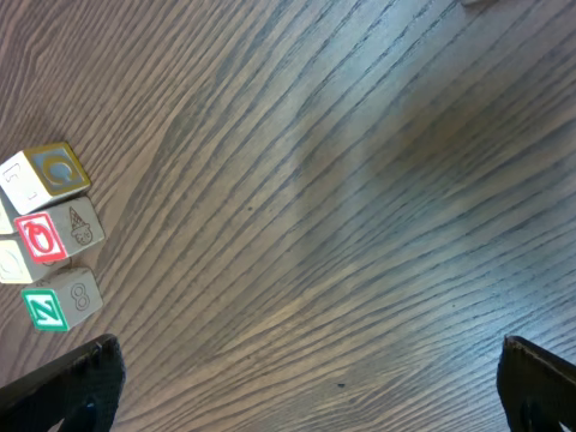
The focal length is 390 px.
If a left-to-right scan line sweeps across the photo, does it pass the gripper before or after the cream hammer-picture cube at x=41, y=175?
after
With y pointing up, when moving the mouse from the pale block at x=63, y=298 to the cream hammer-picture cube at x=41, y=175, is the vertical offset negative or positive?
positive
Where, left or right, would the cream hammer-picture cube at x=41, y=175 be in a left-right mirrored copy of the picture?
right
